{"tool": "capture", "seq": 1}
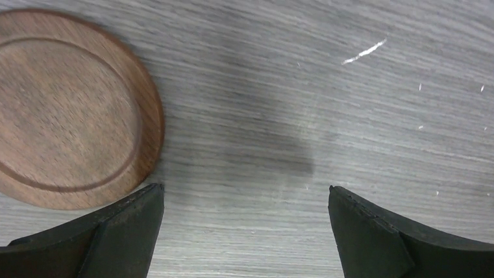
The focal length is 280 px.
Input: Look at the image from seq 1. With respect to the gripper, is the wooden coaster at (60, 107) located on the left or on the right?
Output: Left, no doubt.
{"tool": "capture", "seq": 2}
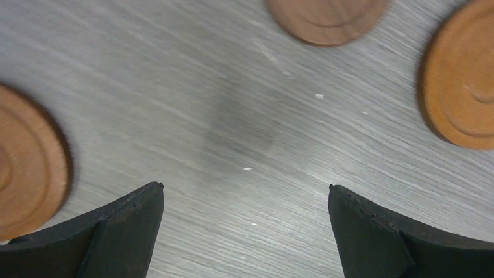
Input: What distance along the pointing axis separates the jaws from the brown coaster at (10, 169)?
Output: 3 centimeters from the fingertips.
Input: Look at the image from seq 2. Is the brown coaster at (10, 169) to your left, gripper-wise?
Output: yep
